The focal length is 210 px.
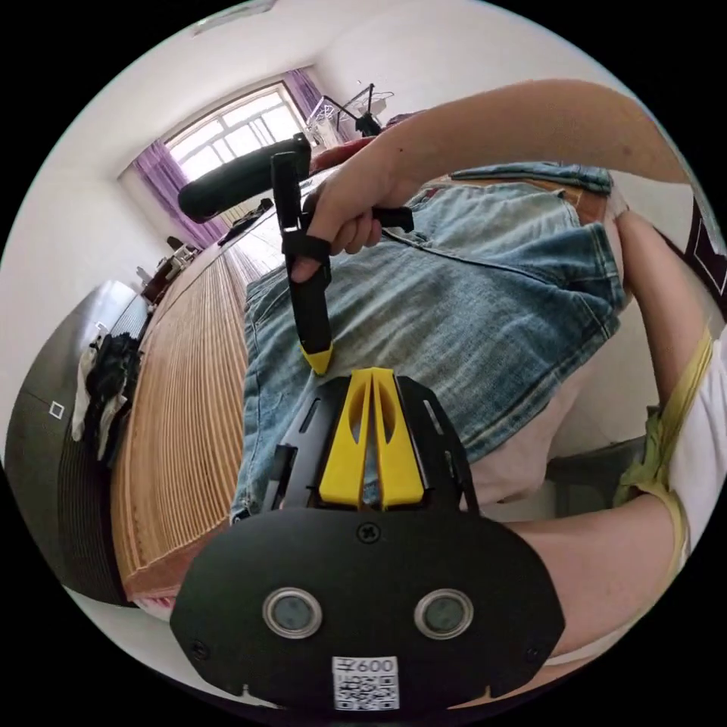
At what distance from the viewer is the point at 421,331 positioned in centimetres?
29.8

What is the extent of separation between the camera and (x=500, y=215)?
37.1cm

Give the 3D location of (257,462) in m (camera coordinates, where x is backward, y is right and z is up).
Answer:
(-0.274, -0.163, -0.133)

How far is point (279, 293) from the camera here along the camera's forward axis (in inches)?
18.38

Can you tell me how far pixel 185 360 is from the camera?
0.579 m

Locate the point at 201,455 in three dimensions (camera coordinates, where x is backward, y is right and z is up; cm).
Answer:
(-34.1, -34.1, -17.2)

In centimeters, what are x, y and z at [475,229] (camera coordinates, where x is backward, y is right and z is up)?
(-37.3, 23.8, 31.3)

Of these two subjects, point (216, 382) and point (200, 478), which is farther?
point (216, 382)

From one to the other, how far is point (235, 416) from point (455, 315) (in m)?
0.422

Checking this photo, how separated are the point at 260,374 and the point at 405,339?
0.847 feet

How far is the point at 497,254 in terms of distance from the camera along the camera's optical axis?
0.312 m

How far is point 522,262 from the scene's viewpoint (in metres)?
0.284

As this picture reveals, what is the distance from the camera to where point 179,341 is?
2.276ft

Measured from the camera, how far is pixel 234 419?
1.173 ft

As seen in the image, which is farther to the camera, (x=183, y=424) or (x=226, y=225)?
(x=226, y=225)

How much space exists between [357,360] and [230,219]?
23.138ft

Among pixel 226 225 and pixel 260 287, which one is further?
pixel 226 225

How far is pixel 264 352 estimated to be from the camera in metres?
0.378

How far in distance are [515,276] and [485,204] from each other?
1.041 ft

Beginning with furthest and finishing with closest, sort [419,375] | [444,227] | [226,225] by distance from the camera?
[226,225] → [444,227] → [419,375]

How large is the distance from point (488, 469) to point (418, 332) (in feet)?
0.658

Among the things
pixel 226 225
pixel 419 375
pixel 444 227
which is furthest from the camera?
pixel 226 225

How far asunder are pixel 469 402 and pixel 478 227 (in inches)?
15.88
